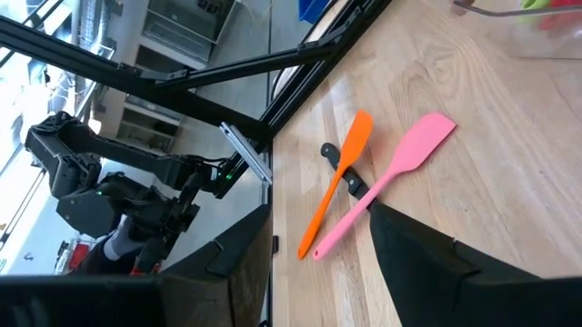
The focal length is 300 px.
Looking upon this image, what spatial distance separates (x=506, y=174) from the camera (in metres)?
0.21

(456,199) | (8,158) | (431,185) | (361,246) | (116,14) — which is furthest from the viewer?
(116,14)

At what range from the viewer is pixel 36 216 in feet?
12.26

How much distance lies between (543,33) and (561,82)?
46mm

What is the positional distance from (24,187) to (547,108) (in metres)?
5.17

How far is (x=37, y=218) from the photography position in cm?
373.1

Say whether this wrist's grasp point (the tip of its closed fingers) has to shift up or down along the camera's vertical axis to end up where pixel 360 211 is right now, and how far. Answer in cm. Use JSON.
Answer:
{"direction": "down", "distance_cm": 3.0}

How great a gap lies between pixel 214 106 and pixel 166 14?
5.27 meters

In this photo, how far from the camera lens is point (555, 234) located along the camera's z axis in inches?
6.90

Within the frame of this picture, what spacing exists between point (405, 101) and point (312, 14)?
184.3 centimetres

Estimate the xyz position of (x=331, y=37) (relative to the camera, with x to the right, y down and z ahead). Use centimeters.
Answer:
(6.0, -19.4, 44.4)

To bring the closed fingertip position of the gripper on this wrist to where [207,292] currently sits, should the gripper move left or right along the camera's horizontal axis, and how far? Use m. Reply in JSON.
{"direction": "left", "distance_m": 0.024}

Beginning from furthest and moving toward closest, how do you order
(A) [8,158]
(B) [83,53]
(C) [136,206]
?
1. (A) [8,158]
2. (B) [83,53]
3. (C) [136,206]

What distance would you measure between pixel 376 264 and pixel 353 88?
0.792 ft

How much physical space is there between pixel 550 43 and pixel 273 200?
415 mm

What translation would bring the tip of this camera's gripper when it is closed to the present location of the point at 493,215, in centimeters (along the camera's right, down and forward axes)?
(13.3, 1.8, 9.8)

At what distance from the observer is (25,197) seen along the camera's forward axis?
3.76 meters

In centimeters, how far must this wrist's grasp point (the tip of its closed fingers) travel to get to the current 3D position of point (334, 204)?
26.1

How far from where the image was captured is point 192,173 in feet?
2.38

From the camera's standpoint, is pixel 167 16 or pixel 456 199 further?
pixel 167 16

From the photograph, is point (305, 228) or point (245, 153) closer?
point (305, 228)

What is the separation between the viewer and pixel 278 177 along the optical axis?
531 millimetres

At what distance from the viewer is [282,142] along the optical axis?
1.861 feet

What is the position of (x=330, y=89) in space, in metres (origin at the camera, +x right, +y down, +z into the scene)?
(0.061, -0.121, 0.467)

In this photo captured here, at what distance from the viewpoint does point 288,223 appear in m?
0.45

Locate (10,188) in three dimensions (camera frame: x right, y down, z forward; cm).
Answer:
(-361.7, 30.2, 371.4)

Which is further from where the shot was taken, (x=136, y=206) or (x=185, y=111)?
(x=185, y=111)
